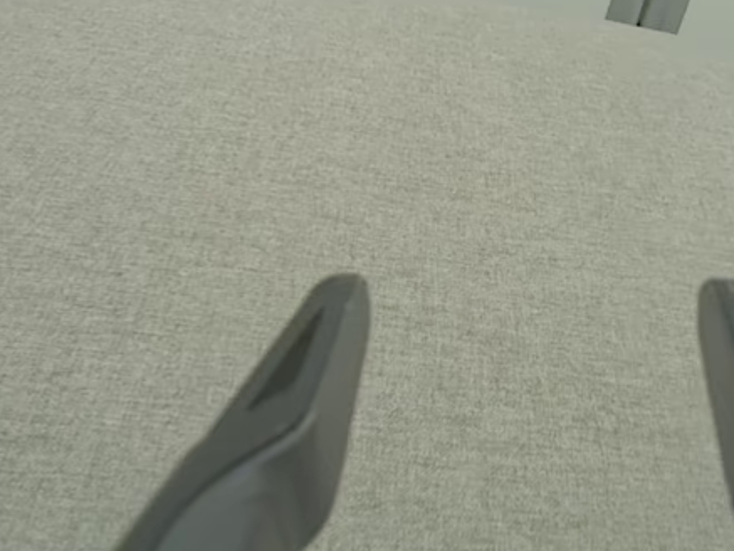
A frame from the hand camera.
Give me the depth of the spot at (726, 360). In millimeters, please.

88 millimeters

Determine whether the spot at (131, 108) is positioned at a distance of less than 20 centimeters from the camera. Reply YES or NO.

NO

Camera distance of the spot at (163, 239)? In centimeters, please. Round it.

26 centimeters

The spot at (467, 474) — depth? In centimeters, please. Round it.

21 centimeters

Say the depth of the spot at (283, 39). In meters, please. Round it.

0.37 meters

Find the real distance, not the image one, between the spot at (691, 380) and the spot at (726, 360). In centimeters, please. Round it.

16 centimeters

